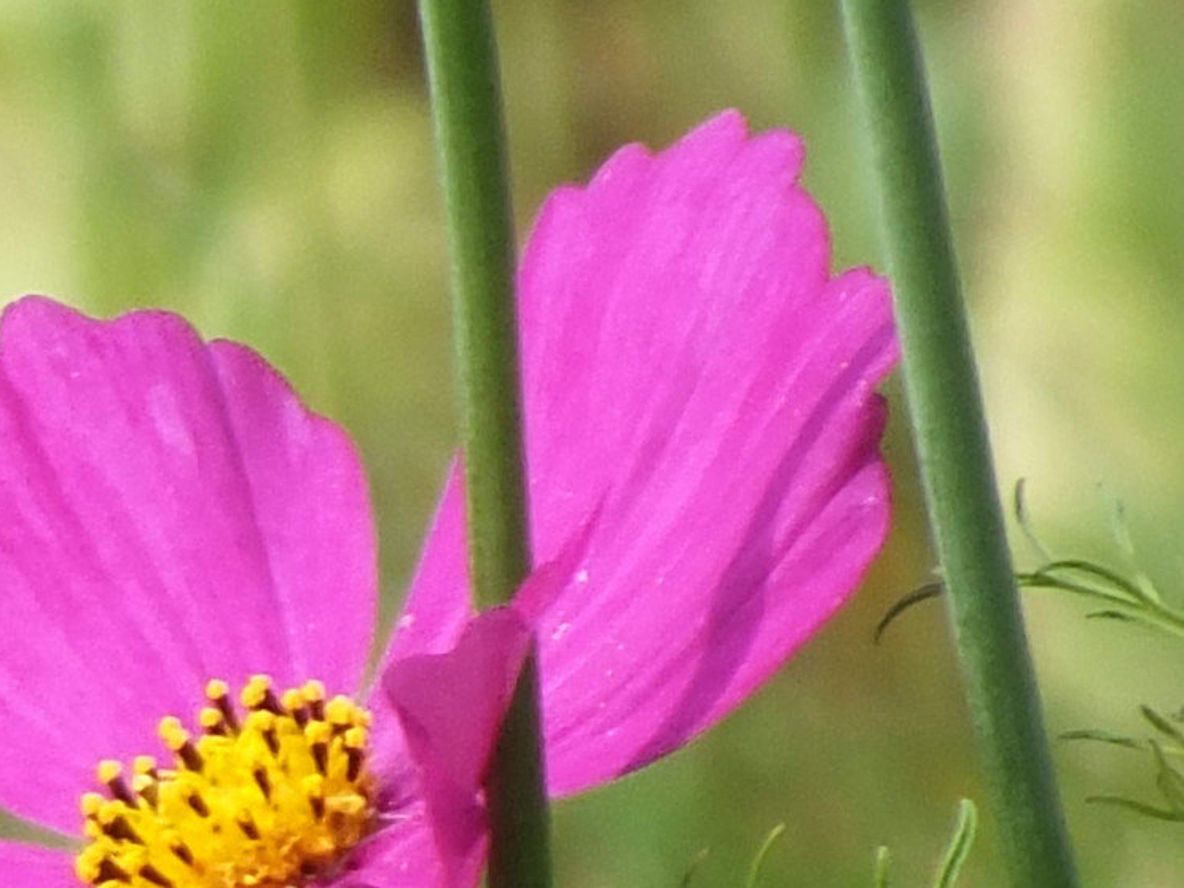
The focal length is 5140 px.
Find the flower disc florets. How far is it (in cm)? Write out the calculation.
Position in the image: (231, 805)
Opposite edges: (86, 882), (368, 734)
Size in the image = √((368 - 86)² + (882 - 734)²) = 318 px
True size ≈ 1.3 cm
Depth = focal length · true size / size in the image = 5140 · 1.3 / 318 = 21.0 cm
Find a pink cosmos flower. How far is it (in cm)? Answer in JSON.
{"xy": [203, 718], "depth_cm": 21.5}
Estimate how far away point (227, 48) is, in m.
0.40
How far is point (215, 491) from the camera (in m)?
0.21
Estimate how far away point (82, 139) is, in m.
0.38
